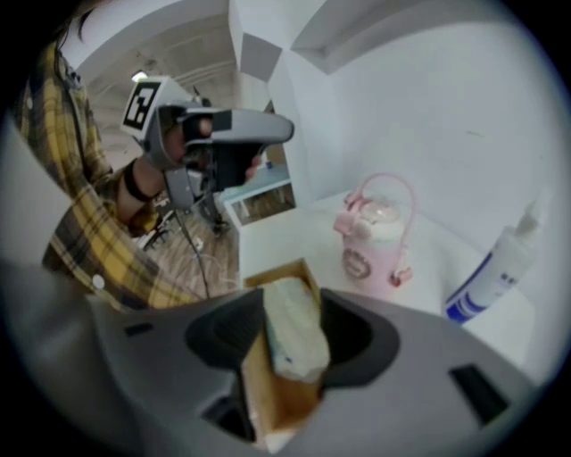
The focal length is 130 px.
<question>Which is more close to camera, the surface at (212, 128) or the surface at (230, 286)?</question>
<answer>surface at (212, 128)</answer>
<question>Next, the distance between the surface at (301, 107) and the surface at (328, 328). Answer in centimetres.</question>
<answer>72.6</answer>
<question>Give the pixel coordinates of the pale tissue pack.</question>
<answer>(290, 335)</answer>
